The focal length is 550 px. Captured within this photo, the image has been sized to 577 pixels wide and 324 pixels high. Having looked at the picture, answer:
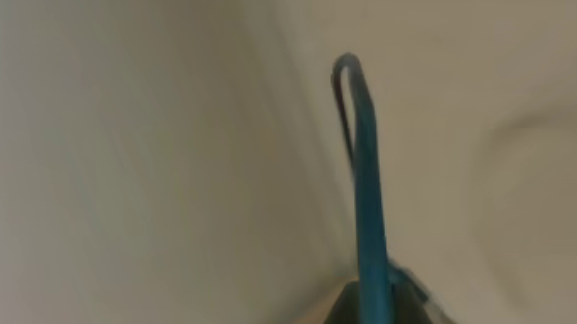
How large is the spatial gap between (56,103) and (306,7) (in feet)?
0.691

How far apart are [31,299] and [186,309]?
0.141 meters

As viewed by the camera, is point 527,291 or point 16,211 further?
point 16,211

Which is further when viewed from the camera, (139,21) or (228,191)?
(228,191)

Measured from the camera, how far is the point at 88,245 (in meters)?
0.516

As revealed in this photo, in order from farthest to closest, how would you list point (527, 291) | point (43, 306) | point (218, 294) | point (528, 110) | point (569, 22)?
point (218, 294) > point (43, 306) > point (527, 291) > point (528, 110) > point (569, 22)

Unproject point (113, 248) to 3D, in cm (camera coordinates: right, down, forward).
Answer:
(-15.1, 7.5, 52.8)

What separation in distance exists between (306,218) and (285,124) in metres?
0.116

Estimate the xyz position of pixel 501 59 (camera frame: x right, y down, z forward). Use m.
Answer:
(0.114, -0.054, 0.277)

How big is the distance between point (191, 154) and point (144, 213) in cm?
6.6

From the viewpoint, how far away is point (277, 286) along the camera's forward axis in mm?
631

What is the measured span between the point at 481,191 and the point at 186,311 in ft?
1.142

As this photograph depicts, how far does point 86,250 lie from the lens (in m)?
0.517

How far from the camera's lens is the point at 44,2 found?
1.409 feet

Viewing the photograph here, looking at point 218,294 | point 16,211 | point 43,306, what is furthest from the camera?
point 218,294

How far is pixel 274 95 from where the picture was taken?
54.5 centimetres

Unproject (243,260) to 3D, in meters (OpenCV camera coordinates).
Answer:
(-0.043, 0.101, 0.598)

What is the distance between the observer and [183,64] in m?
0.494

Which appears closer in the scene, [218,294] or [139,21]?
[139,21]

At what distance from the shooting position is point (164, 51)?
19.00 inches

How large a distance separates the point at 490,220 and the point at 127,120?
30.9cm

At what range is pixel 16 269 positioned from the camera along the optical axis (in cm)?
49.5

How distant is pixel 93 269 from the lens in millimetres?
527
